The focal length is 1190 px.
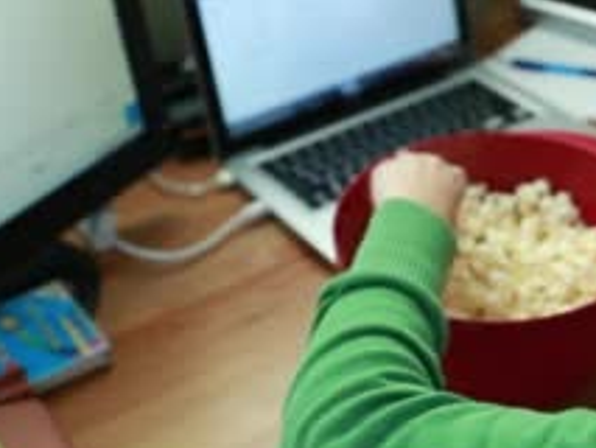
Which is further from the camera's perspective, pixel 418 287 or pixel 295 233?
pixel 295 233

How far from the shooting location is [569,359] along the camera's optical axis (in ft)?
2.59

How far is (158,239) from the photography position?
108cm

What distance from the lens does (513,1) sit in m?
1.39

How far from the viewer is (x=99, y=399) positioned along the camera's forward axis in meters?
0.92

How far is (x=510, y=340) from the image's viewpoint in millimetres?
770

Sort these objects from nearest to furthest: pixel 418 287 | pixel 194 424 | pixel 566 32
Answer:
1. pixel 418 287
2. pixel 194 424
3. pixel 566 32

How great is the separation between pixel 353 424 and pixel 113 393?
304 mm

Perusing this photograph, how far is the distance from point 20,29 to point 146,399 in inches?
11.4

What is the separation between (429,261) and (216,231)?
0.33 meters

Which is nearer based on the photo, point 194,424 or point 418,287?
point 418,287

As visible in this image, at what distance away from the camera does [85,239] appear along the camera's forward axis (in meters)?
1.08

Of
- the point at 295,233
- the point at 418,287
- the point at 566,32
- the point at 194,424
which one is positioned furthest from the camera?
the point at 566,32

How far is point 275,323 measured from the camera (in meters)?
0.96

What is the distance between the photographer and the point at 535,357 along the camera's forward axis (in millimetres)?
779

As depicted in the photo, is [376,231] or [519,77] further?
[519,77]

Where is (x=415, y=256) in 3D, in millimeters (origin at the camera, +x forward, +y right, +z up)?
(781, 77, -21)

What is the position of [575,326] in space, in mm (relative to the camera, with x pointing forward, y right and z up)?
(768, 182, -68)

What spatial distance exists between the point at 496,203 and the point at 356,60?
281 millimetres

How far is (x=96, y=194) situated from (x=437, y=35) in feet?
1.32

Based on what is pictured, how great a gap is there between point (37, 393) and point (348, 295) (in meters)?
0.29

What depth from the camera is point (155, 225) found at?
1.10 meters

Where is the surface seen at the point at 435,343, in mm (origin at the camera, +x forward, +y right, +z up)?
(738, 85, -74)
